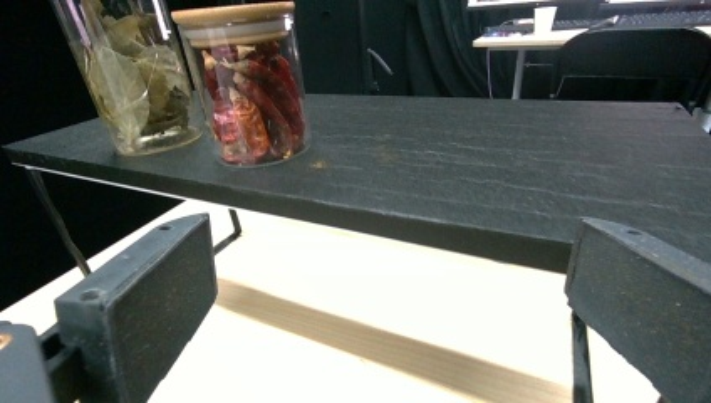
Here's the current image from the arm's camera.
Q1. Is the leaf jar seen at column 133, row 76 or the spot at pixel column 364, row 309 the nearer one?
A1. The leaf jar seen at column 133, row 76.

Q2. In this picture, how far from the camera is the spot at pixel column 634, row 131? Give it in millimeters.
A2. ~219 mm.

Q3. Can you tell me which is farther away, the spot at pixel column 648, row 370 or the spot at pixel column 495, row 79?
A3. The spot at pixel column 495, row 79.

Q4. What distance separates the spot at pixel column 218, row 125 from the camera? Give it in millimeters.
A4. ~216 mm.

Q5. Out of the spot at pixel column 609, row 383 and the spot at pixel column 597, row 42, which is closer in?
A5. The spot at pixel column 609, row 383.

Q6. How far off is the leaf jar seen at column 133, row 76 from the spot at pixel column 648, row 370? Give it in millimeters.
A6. ~287 mm.

